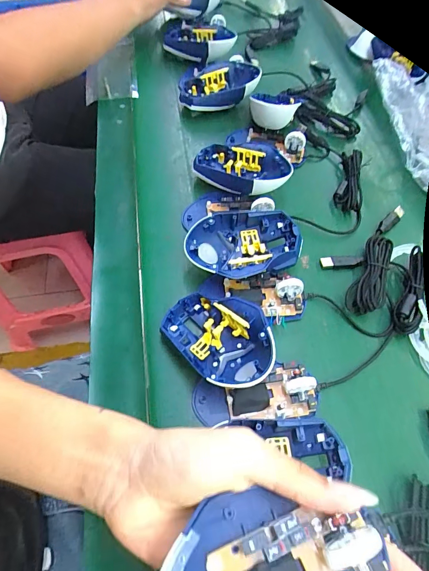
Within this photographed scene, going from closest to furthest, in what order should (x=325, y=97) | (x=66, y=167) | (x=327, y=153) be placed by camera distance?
(x=327, y=153) < (x=325, y=97) < (x=66, y=167)

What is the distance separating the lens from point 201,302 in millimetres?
352

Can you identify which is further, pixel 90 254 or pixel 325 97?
pixel 90 254

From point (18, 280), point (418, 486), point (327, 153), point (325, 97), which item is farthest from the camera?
point (18, 280)

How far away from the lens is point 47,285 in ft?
3.840

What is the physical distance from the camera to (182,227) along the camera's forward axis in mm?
413

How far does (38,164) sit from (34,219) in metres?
0.104

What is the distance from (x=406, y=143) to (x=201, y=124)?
10.84 inches

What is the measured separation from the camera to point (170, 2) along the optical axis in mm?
562

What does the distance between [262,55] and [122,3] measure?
0.812ft

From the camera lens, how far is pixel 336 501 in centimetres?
16.5

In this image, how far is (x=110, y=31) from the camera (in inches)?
22.01

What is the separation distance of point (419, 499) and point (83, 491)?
0.829ft

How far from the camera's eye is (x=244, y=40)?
601mm

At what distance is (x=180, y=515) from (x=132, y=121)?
49.5 cm

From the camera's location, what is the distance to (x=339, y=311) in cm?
36.4

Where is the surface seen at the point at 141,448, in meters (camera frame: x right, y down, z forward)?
(-0.041, 0.092, 0.197)

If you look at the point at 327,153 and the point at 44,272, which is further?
the point at 44,272

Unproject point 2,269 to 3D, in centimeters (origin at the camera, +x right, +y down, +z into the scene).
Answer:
(-70.5, -5.3, 116.5)

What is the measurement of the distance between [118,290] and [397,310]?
0.284 meters

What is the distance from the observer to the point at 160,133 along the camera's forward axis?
19.32 inches

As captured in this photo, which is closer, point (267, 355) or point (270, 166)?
point (267, 355)

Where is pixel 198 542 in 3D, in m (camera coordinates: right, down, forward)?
(-0.008, 0.131, 0.179)
